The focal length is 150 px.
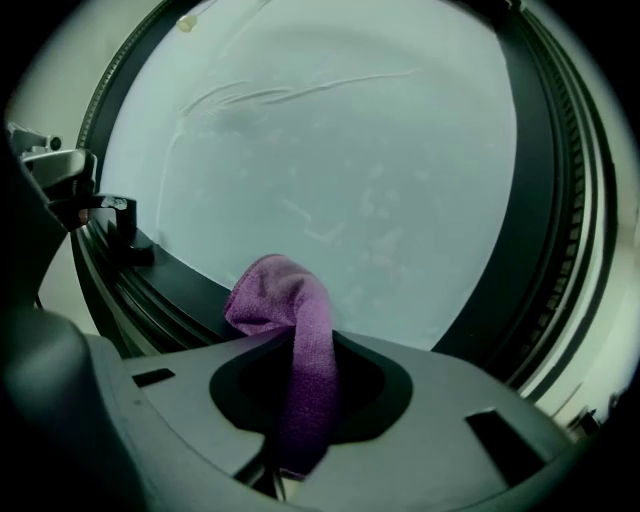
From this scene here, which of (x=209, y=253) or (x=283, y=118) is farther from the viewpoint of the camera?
(x=209, y=253)

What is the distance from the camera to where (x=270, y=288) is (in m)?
0.114

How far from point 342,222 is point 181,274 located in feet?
0.604

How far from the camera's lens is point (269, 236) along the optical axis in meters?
0.129

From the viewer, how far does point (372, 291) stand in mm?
131

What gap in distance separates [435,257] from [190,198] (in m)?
0.253

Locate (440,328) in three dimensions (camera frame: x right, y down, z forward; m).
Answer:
(0.137, 0.084, 0.135)

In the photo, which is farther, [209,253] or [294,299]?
[209,253]

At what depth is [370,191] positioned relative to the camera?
0.370ft

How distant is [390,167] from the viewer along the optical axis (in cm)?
10.6

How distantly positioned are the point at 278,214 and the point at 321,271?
0.062 metres

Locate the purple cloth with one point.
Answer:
(292,318)

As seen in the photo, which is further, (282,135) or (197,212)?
(197,212)

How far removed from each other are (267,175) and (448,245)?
0.575 feet

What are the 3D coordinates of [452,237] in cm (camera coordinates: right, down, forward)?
(12.4, -1.6, 11.4)

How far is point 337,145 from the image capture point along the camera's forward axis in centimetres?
10.6

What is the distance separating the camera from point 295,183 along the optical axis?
0.116 m

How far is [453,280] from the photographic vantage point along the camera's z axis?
123 mm
